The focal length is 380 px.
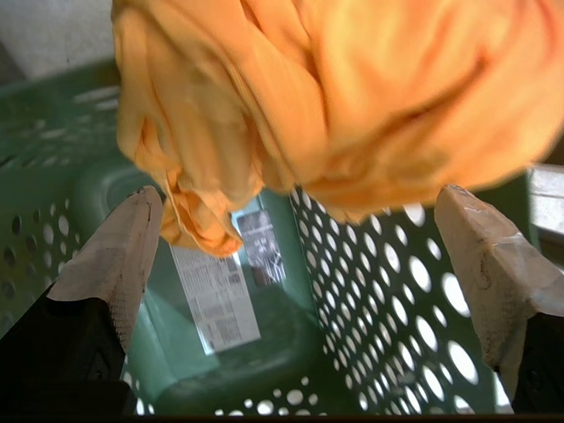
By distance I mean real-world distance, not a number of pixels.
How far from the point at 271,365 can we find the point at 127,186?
299 mm

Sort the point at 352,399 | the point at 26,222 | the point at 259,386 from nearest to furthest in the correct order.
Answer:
1. the point at 26,222
2. the point at 352,399
3. the point at 259,386

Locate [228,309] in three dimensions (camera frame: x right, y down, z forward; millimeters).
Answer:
(-71, 128, 501)

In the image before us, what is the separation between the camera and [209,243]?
40.7 centimetres

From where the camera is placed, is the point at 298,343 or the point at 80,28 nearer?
the point at 80,28

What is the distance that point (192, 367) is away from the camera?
1.659ft

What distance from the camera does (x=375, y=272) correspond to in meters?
0.307

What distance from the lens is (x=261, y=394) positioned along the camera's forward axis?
1.642 feet

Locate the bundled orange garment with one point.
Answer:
[348, 100]

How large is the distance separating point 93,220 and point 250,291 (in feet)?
0.689

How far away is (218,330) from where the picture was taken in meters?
0.505

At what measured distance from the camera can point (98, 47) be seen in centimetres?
41.4

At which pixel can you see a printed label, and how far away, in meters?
(217, 294), 0.492 meters

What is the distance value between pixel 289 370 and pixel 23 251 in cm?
35.4

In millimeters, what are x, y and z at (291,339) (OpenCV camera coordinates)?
(11, 172, 521)

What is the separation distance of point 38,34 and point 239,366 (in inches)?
18.13

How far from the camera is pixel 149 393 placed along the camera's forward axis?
18.62 inches

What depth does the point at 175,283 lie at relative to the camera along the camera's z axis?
47.4cm
